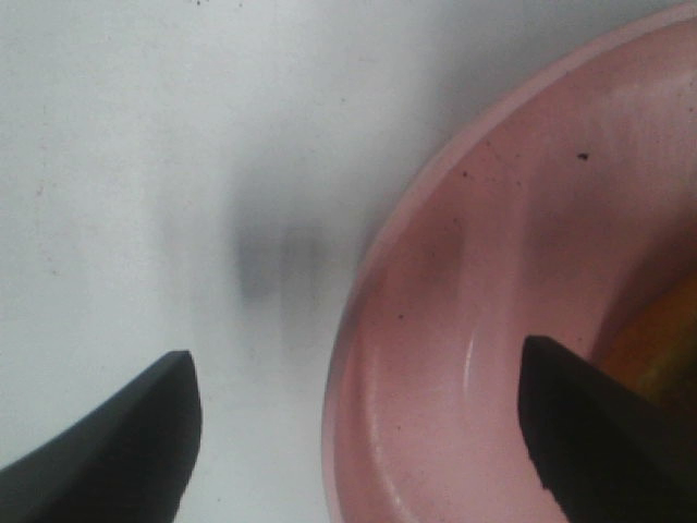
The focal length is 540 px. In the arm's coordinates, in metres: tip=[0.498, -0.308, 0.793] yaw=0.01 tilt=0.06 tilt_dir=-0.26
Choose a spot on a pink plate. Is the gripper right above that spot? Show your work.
Pink plate: pixel (457, 359)
Where the gripper would land: (340, 314)
Gap right in the picture ≈ 0.036 m
Gap up in the picture ≈ -0.016 m
Picture right, in the arm's axes = (cos(yaw), sin(yaw)) = (cos(0.01), sin(0.01)) = (1.000, 0.010)
Picture up, in the arm's axes = (-sin(yaw), cos(yaw)) = (-0.010, 1.000)
Move = gap right · picture right + gap up · picture up = 0.036 · (1.000, 0.010) + (-0.016) · (-0.010, 1.000) = (0.036, -0.016) m
Target = tip + move = (0.498, -0.308) + (0.036, -0.016) = (0.534, -0.324) m
Length of the move = √(0.036² + (-0.016)²) = 0.039 m
Lined up (within 0.02 m)? 0.039 ≥ 0.02, so no
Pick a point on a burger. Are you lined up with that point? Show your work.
Burger: pixel (667, 332)
Where the gripper would land: (340, 314)
Gap right in the picture ≈ 0.086 m
Gap up in the picture ≈ -0.001 m
Picture right, in the arm's axes = (cos(yaw), sin(yaw)) = (cos(0.01), sin(0.01)) = (1.000, 0.010)
Picture up, in the arm's axes = (-sin(yaw), cos(yaw)) = (-0.010, 1.000)
Move = gap right · picture right + gap up · picture up = 0.086 · (1.000, 0.010) + (-0.001) · (-0.010, 1.000) = (0.086, 0.000) m
Target = tip + move = (0.498, -0.308) + (0.086, 0.000) = (0.584, -0.308) m
Length of the move = √(0.086² + 0.000²) = 0.086 m
Lined up (within 0.02 m)? 0.086 ≥ 0.02, so no
